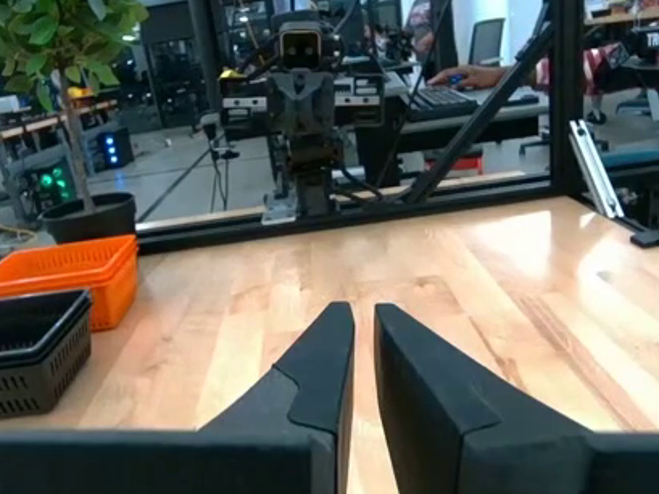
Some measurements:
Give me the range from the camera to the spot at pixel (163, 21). Roughly 397.0 centimetres.
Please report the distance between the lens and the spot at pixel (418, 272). Looks like 58.8 centimetres.
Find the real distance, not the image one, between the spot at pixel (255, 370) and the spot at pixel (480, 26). About 406.2 centimetres, straight-line.
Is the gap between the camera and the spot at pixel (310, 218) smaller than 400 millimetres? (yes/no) no
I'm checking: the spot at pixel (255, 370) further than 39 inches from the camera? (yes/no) no
